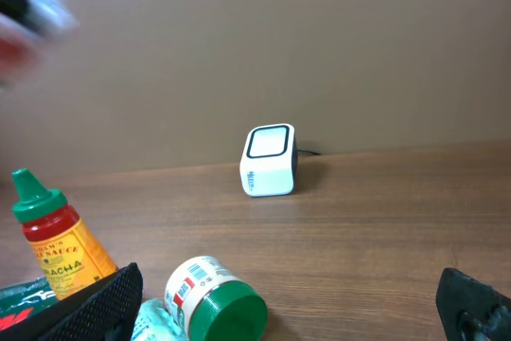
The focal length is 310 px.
Question: In an image editor, if I drag the gripper horizontally until it overlaps the green packet at pixel (18,301), which direction, left or right, do I drag?
Answer: left

Question: In an image editor, if I drag the green packet at pixel (18,301) horizontally until it overlaps the gripper, which direction, left or right, do I drag?
Answer: right

